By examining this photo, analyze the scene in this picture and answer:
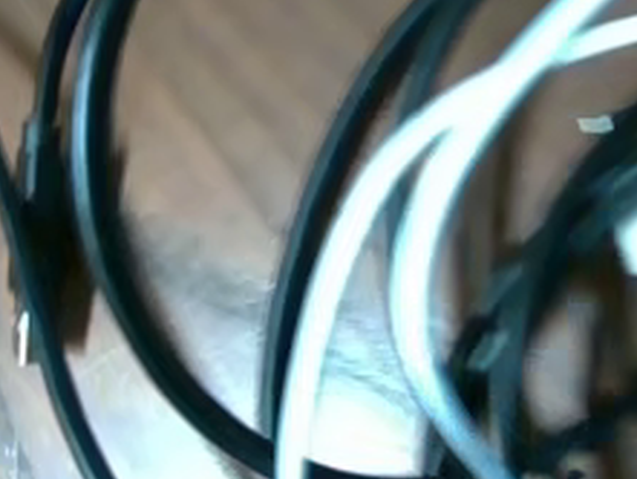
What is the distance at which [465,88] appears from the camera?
15.8cm

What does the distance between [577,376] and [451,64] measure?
0.057 metres

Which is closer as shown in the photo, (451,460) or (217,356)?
(451,460)

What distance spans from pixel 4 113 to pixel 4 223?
2.3 cm

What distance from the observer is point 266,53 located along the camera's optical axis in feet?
0.572

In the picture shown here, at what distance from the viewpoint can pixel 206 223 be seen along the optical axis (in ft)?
0.575

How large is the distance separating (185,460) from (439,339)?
0.174ft

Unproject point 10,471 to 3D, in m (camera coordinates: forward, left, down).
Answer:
(0.186, 0.060, 0.046)

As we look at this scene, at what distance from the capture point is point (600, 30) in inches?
5.94

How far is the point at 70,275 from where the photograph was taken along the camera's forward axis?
186 millimetres

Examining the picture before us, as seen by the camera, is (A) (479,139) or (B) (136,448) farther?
(B) (136,448)

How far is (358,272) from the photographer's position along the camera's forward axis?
0.535 feet

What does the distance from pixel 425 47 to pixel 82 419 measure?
0.312ft

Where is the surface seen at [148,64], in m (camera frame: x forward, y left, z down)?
(0.184, 0.032, -0.033)

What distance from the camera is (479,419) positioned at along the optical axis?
0.482 feet

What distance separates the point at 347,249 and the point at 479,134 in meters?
0.031

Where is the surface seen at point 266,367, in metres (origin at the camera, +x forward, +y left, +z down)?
(0.168, 0.009, 0.023)

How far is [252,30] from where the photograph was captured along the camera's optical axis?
17.6 centimetres

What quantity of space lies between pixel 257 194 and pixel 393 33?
3.8 cm

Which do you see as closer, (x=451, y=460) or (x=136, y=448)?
(x=451, y=460)

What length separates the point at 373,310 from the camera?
161mm
